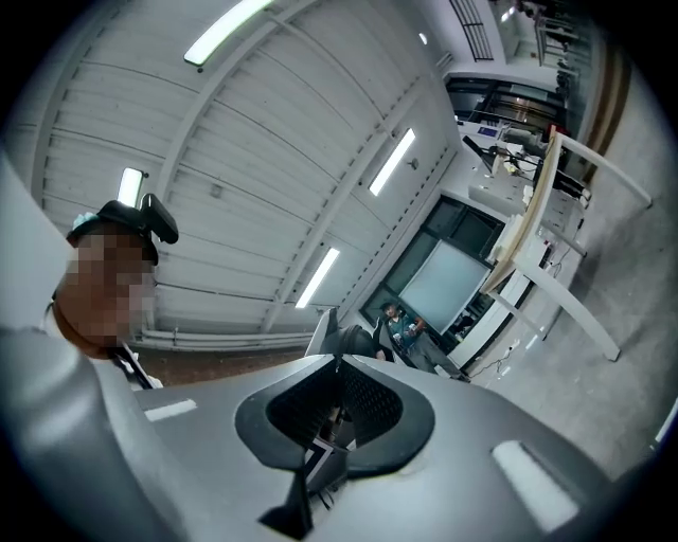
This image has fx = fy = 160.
Q1. the depth at pixel x=246, y=285?
Options: 1.25 meters | 2.35 meters
A1. 2.35 meters

Q2. Where along the depth axis is pixel x=336, y=218, counting from the camera?
Options: 2.55 meters | 1.34 meters
A2. 2.55 meters

Q3. Quick one: depth of pixel x=371, y=196?
Options: 1.72 meters | 2.63 meters
A3. 2.63 meters

Q4. Would pixel x=234, y=372 be farther from the viewpoint than pixel x=459, y=253?
Options: Yes | No
A4. No

Q5. How far are pixel x=234, y=372 and pixel x=298, y=260 from each other?
Options: 2.24 meters | 3.69 meters
A5. 2.24 meters

Q6. what depth is pixel x=298, y=260 at
Options: 3.61 meters | 1.73 meters | 2.49 meters | 5.22 meters
A6. 2.49 meters

Q7. depth of pixel x=483, y=264
Options: 5.05 meters | 2.41 meters | 22.16 meters | 10.58 meters
A7. 2.41 meters

Q8. Tell me how far it is between pixel x=336, y=218 and pixel x=371, y=196.
Options: 0.37 meters | 3.41 meters | 0.77 meters | 1.62 meters
A8. 0.77 meters

